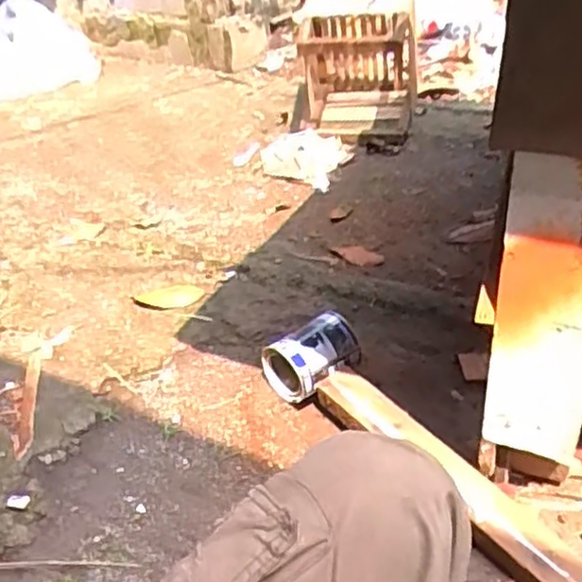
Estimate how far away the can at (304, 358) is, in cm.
114.9
